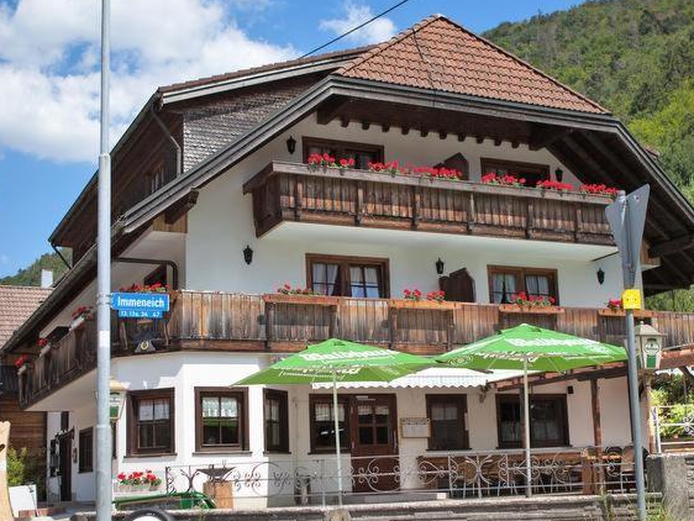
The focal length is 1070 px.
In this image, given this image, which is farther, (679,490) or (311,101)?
(311,101)

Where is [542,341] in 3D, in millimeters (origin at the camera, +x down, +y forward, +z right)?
(1220, 16063, 2953)

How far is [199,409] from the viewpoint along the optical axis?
20.6 m

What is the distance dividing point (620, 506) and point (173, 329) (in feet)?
32.5

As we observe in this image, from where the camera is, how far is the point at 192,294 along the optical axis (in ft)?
67.6

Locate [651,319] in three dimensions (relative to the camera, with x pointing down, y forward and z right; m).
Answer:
(1.34, 24.34, 6.98)

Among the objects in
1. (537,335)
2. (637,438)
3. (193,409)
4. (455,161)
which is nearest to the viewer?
(637,438)

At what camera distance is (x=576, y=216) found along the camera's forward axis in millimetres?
24457

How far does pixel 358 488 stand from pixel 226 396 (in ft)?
11.3

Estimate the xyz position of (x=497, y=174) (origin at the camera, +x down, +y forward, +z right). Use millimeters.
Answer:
(-2037, 25390, 3562)

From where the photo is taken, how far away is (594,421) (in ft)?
75.2

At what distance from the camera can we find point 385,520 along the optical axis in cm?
1298

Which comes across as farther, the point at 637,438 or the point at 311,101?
the point at 311,101

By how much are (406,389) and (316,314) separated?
9.97 feet

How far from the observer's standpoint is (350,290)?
23.6 metres

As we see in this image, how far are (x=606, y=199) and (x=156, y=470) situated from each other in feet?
38.8

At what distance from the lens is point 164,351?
808 inches

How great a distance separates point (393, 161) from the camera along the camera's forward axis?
79.8ft

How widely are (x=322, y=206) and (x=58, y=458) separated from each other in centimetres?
1677

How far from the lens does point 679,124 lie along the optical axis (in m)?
76.7

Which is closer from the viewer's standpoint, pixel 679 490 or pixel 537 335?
pixel 679 490

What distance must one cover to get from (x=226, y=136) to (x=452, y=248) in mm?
5640

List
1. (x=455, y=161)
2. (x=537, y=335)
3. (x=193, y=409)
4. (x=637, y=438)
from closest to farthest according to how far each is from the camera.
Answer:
(x=637, y=438), (x=537, y=335), (x=193, y=409), (x=455, y=161)
